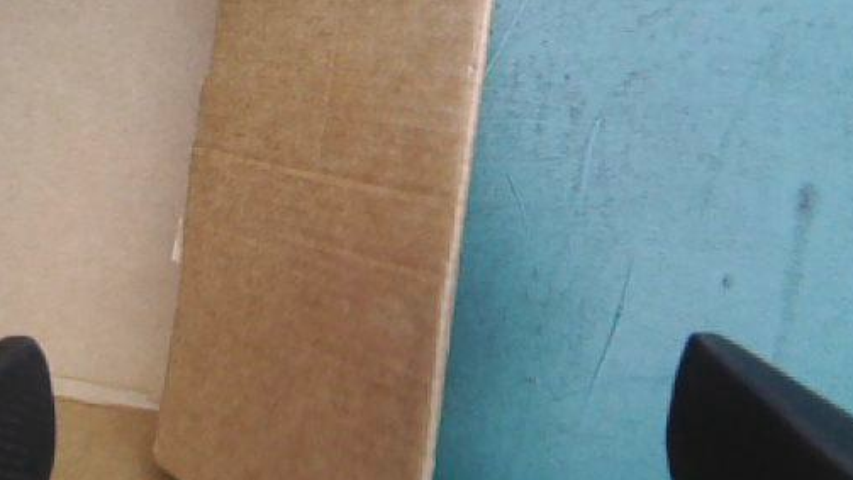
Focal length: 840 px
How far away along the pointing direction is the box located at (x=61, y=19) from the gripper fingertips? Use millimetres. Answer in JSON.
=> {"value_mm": 207}
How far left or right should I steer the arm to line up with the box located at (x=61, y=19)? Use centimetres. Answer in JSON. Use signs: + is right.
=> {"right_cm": -10.7}
